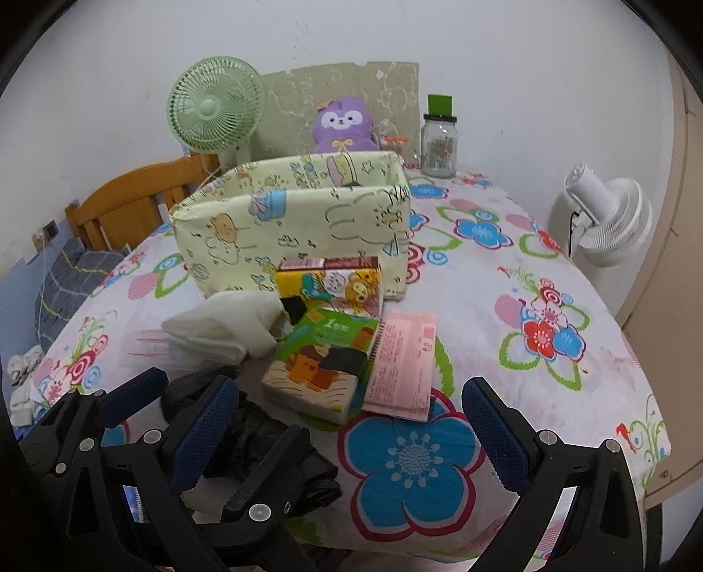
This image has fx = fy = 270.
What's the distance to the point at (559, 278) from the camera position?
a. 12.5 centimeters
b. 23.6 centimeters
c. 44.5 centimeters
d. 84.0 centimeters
b
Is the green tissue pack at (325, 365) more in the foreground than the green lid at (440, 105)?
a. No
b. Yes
b
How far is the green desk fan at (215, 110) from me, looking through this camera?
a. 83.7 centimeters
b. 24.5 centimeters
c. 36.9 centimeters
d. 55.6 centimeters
c
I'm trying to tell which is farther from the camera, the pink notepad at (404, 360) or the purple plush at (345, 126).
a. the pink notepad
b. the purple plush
b
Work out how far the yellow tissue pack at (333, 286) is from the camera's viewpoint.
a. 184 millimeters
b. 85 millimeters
a
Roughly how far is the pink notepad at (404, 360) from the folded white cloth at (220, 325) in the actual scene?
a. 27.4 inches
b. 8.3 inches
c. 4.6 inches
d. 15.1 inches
c
